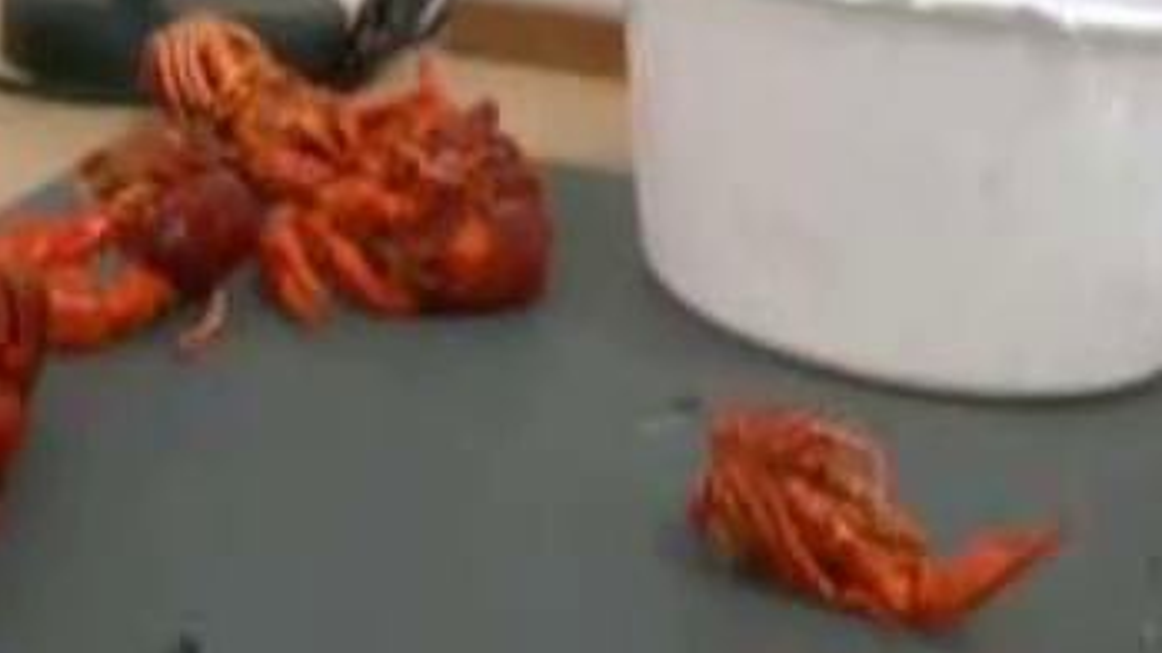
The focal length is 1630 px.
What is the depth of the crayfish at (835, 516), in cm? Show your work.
Real span ≈ 6.7 cm
Edges: (707, 458), (1001, 592)
Span in the image = √((1001 − 707)² + (592 − 458)²) = 323 px
Distance = focal length × real span / span in the image = 1630 × 6.7 / 323 = 33.8 cm
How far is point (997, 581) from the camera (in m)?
0.342
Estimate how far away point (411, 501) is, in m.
0.376
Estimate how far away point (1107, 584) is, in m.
0.383
